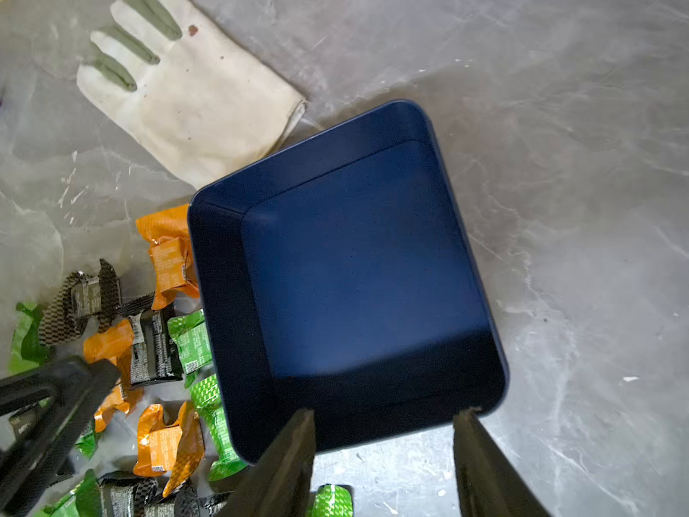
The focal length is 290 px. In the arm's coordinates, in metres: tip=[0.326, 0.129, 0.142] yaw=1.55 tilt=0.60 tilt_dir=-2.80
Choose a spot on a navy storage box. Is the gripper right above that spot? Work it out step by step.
Navy storage box: pixel (351, 324)
Going straight down, the gripper lands at: (418, 345)
Offset right in the picture ≈ -0.055 m
Offset up in the picture ≈ 0.014 m
Picture right, in the arm's axes = (cos(yaw), sin(yaw)) = (cos(1.55), sin(1.55)) = (0.021, 1.000)
Picture up, in the arm's axes = (-sin(yaw), cos(yaw)) = (-1.000, 0.021)
Move = offset right × picture right + offset up × picture up = -0.055 × (0.021, 1.000) + 0.014 × (-1.000, 0.021) = (-0.015, -0.055) m
Target = tip + move = (0.326, 0.129) + (-0.015, -0.055) = (0.311, 0.074) m
Length of the move = √((-0.015)² + (-0.055)²) = 0.057 m
Lined up (within 0.02 m)? 0.057 ≥ 0.02, so no
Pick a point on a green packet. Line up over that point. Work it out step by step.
Green packet: pixel (204, 392)
Going straight down, the gripper lands at: (418, 345)
Offset right in the picture ≈ -0.190 m
Offset up in the picture ≈ -0.046 m
Picture right, in the arm's axes = (cos(yaw), sin(yaw)) = (cos(1.55), sin(1.55)) = (0.021, 1.000)
Picture up, in the arm's axes = (-sin(yaw), cos(yaw)) = (-1.000, 0.021)
Move = offset right × picture right + offset up × picture up = -0.190 × (0.021, 1.000) + (-0.046) × (-1.000, 0.021) = (0.042, -0.191) m
Target = tip + move = (0.326, 0.129) + (0.042, -0.191) = (0.368, -0.062) m
Length of the move = √(0.042² + (-0.191)²) = 0.196 m
Lined up before the move (within 0.02 m)? 0.196 ≥ 0.02, so no
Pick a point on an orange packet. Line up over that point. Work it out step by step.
Orange packet: pixel (170, 446)
Going straight down, the gripper lands at: (418, 345)
Offset right in the picture ≈ -0.216 m
Offset up in the picture ≈ -0.089 m
Picture right, in the arm's axes = (cos(yaw), sin(yaw)) = (cos(1.55), sin(1.55)) = (0.021, 1.000)
Picture up, in the arm's axes = (-sin(yaw), cos(yaw)) = (-1.000, 0.021)
Move = offset right × picture right + offset up × picture up = -0.216 × (0.021, 1.000) + (-0.089) × (-1.000, 0.021) = (0.084, -0.218) m
Target = tip + move = (0.326, 0.129) + (0.084, -0.218) = (0.410, -0.089) m
Length of the move = √(0.084² + (-0.218)²) = 0.234 m
Lined up before the move (within 0.02 m)? 0.234 ≥ 0.02, so no
